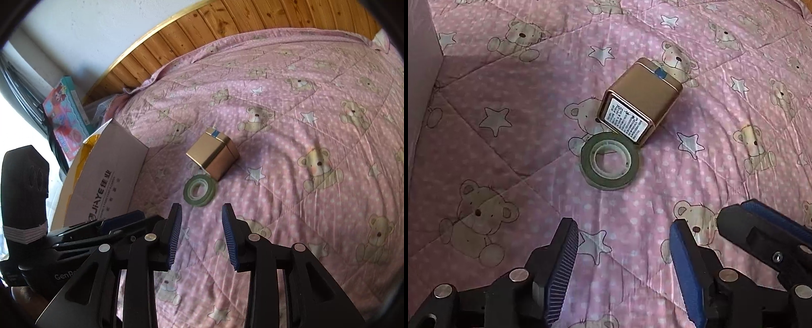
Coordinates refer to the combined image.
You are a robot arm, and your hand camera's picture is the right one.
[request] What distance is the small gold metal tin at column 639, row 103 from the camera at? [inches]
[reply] 7.6 inches
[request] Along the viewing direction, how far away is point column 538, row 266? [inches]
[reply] 3.4 inches
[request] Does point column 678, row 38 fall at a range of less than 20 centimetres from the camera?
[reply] No
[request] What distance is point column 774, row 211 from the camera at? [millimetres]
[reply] 134 millimetres
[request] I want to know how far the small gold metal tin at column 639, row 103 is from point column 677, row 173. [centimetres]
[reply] 7.6 centimetres
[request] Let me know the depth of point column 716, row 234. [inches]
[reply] 8.4 inches
